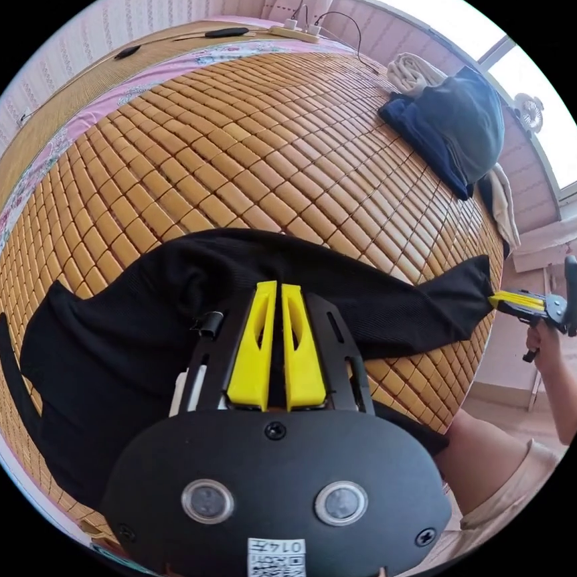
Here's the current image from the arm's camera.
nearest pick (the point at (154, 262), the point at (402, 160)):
point at (154, 262)
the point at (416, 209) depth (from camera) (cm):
24.4
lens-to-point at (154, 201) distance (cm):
16.0
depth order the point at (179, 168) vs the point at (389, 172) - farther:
point at (389, 172)
